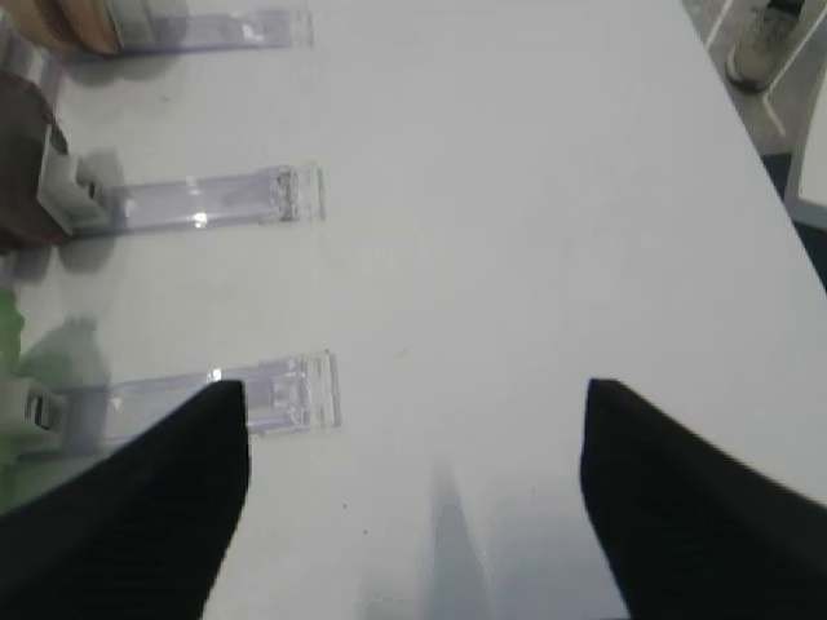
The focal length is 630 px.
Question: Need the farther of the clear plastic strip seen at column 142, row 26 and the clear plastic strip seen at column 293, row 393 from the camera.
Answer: the clear plastic strip seen at column 142, row 26

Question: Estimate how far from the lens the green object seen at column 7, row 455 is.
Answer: 28.4 centimeters

